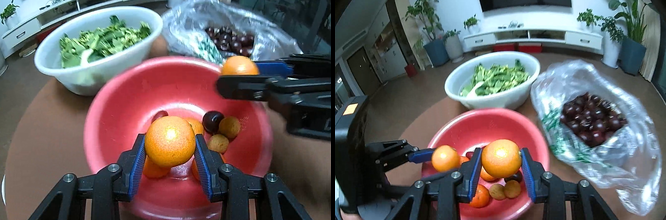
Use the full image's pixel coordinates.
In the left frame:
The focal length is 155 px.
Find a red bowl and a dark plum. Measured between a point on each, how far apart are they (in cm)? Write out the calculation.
Red bowl: pixel (129, 104), depth ≈ 21.2 cm
Dark plum: pixel (212, 121), depth ≈ 20.7 cm
Difference across the image ≈ 11.7 cm
Depth difference = 21.2 - 20.7 = 0.5 cm
Straight-line distance = √(difference across the image² + depth difference²) = √(11.7² + 0.5²) = 11.7 cm
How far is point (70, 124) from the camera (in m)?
0.222
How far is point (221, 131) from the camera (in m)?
0.195
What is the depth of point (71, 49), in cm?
26.2
